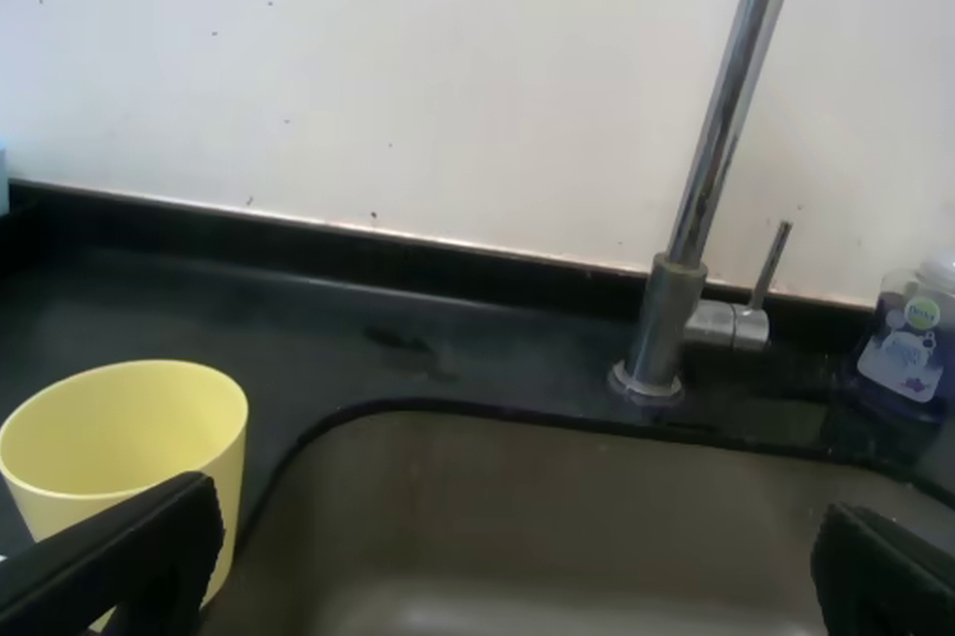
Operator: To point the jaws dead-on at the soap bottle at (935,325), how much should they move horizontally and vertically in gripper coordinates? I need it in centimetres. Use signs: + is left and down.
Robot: [-28.8, 14.0]
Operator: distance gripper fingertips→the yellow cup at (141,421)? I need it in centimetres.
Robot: 21.6
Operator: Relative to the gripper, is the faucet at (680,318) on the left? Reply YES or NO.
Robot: NO
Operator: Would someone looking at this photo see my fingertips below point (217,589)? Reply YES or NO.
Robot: NO
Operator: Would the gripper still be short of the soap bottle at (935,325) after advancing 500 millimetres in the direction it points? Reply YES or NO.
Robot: NO
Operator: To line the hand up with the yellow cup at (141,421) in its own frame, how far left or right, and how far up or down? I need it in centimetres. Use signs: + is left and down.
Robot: [15.6, 8.3]
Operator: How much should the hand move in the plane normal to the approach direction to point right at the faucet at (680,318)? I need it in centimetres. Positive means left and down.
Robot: [-10.2, 12.4]
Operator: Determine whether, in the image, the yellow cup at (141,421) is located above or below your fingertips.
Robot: above
